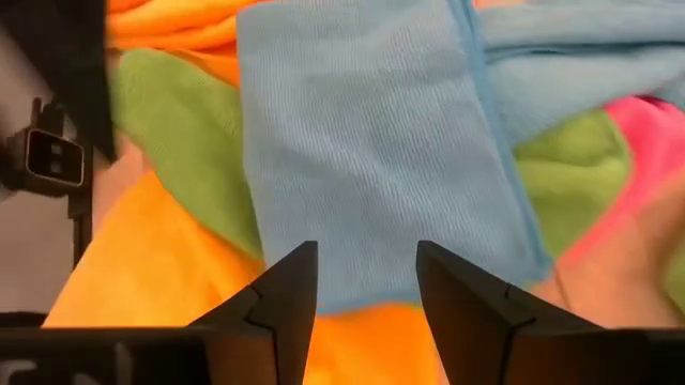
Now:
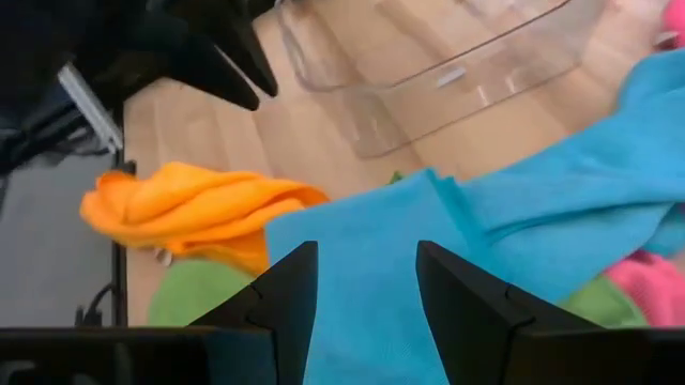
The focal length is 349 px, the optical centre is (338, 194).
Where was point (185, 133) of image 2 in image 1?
out of view
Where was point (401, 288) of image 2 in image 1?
[377, 92]
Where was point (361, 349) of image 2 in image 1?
[320, 149]
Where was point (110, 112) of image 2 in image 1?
out of view
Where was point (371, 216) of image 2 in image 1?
[360, 17]
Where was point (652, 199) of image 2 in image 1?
out of view
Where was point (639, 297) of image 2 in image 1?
[635, 138]
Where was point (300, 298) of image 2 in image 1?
on the gripper
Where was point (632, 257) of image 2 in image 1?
[643, 97]
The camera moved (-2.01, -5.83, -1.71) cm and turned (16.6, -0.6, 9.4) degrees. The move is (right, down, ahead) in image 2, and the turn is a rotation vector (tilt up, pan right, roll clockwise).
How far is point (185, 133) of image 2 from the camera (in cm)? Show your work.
In image 1: out of view, so can't triangulate
Depth by eye ≈ 46.1 cm
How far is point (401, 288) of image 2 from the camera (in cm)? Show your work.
In image 1: (377, 92)
Lens distortion: small
Without the rotation = (377, 92) rotated by (-16.6, 0.6, -9.4) degrees = (371, 190)
Parallax in y = 190 − 288 = -98 px
Pixels from centre = 190 − 194 = -4 px
Depth = (focal length × move down − pixels from centre × move ahead) ÷ parallax = (349 × (-5.83) − (-4) × (-1.71)) ÷ (-98) = (-2034.67 − 6.84) ÷ (-98) = -2041.51 ÷ (-98) = 20.8 cm
